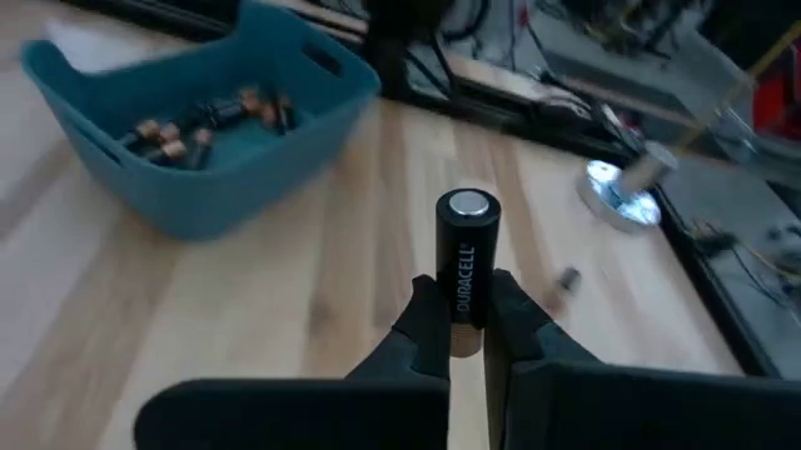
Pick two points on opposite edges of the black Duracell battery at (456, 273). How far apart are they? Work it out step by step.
Physical size ≈ 1.2 cm
Endpoints: (437, 273), (492, 273)
Apparent size = 492 - 437 = 55 px
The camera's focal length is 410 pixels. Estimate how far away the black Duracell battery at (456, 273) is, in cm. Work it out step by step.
Distance from the camera = focal length * physical size / apparent size = 410 * 1.2 / 55 = 8.9 cm
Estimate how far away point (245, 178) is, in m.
0.245
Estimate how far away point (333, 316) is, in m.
0.274
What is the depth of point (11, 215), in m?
0.243
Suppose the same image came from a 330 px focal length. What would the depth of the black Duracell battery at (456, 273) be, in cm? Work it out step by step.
Distance from the camera = focal length * physical size / apparent size = 330 * 1.2 / 55 = 7.2 cm
